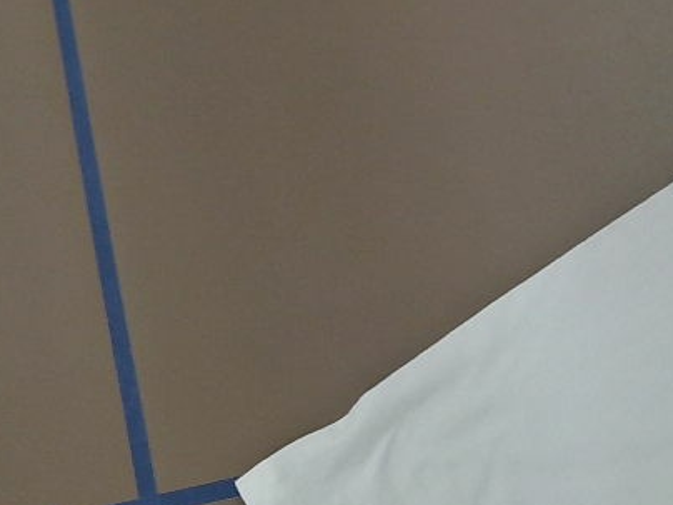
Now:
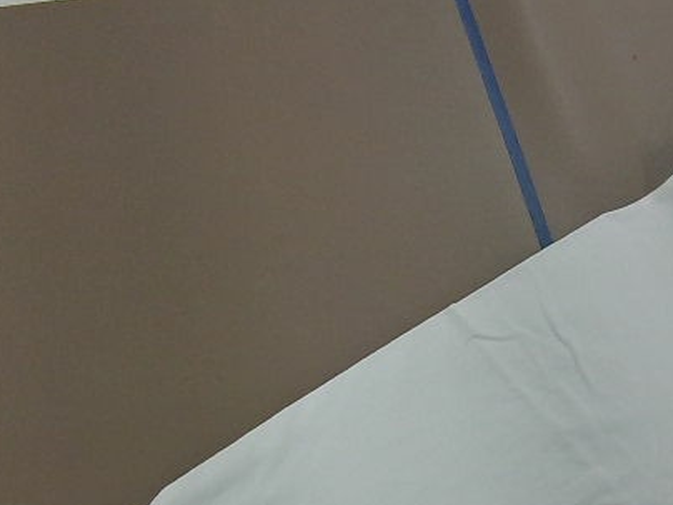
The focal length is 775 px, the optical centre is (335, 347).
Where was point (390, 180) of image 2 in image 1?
[602, 31]
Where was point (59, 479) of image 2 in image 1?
[250, 384]
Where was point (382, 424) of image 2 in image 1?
[607, 318]
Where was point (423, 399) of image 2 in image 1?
[655, 288]
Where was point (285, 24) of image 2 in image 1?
out of view
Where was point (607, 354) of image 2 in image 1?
out of view
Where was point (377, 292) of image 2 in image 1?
[593, 165]
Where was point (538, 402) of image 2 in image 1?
out of view
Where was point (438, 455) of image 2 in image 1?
out of view
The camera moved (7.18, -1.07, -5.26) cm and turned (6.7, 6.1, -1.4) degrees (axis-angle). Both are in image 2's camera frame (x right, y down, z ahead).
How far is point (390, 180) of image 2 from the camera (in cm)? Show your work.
Same point in image 1: (602, 31)
Lens distortion: small
Corrected for the turn = (602, 31) rotated by (-6.7, -6.1, 1.4) degrees = (510, 145)
Parallax in x = 510 − 390 = 120 px
Pixels from centre = 510 − 335 = 175 px
Depth = (focal length × move right − pixels from centre × move ahead) / parallax = (775 × 7.18 − 175 × (-5.26)) / 120 = (5564.5 − (-920.5)) / 120 = 6485 / 120 = 54.0 cm
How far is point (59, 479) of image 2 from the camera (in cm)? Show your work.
Same point in image 1: (250, 384)
Lens distortion: small
Corrected for the turn = (250, 384) rotated by (-6.7, -6.1, 1.4) degrees = (161, 474)
Parallax in x = 161 − 59 = 102 px
Pixels from centre = 161 − 335 = -174 px
Depth = (focal length × move right − pixels from centre × move ahead) / parallax = (775 × 7.18 − (-174) × (-5.26)) / 102 = (5564.5 − 915.24) / 102 = 4649.26 / 102 = 45.6 cm
